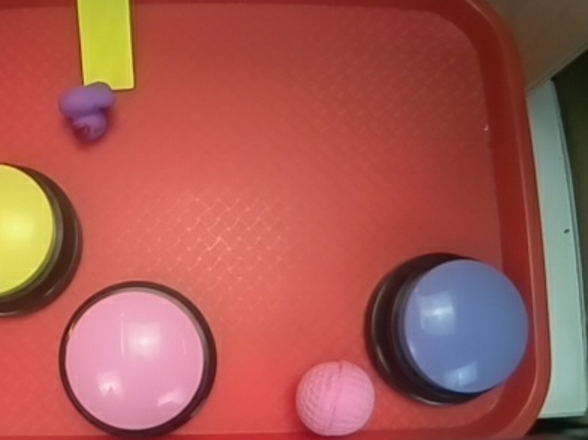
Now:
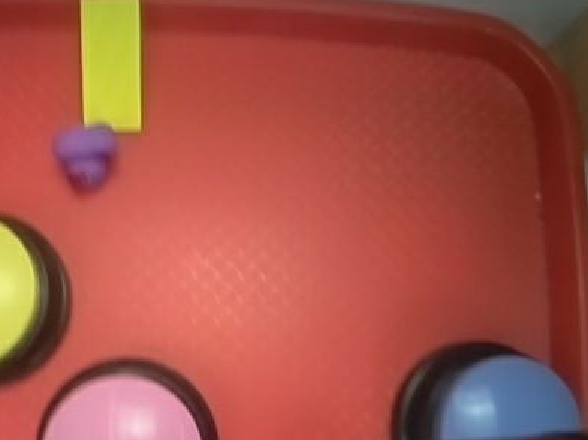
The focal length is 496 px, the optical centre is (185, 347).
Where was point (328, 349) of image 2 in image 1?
[306, 268]
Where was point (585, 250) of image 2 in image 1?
[529, 171]
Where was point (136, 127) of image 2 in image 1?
[130, 86]
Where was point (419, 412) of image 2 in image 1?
[386, 314]
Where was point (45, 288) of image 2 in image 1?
[60, 225]
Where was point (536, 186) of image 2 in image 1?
[484, 119]
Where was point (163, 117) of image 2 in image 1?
[153, 76]
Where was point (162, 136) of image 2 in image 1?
[153, 92]
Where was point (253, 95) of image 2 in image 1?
[230, 52]
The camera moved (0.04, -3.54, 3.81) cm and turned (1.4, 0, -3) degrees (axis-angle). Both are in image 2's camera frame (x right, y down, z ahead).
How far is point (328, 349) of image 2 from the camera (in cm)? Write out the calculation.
Match in image 1: (306, 268)
Lens distortion: small
With the camera's turn undone = (306, 268) rotated by (-1.4, 0, 3) degrees = (309, 287)
Disparity in y = 287 - 349 = -62 px
Pixels from centre = 287 - 347 = -60 px
Depth = (focal length · move down - pixels from centre · move ahead) / disparity = (496 · (-3.54) - (-60) · 3.81) / (-62) = (-1755.84 - (-228.6)) / (-62) = -1527.24 / (-62) = 24.6 cm
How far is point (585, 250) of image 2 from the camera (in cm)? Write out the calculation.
Match in image 1: (529, 171)
Lens distortion: too large to triangulate
Depth by eye ≈ 23.5 cm
